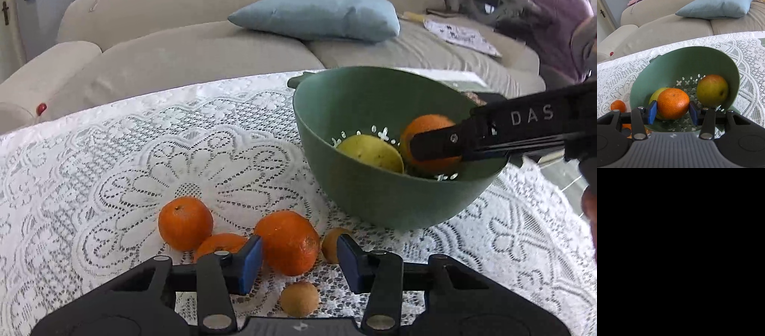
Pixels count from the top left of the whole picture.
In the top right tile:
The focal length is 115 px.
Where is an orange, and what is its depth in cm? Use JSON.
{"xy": [673, 105], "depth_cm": 12.7}
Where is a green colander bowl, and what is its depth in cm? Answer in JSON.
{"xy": [734, 71], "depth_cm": 16.8}
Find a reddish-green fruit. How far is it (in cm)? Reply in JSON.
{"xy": [712, 90], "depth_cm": 18.0}
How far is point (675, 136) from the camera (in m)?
0.055
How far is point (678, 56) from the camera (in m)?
0.263
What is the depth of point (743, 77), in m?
0.239
